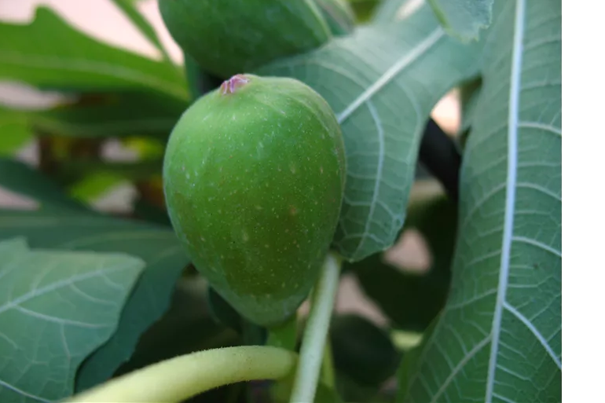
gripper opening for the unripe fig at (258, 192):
3.5 cm
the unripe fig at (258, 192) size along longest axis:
4.9 cm
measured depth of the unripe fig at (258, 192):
18.5 cm
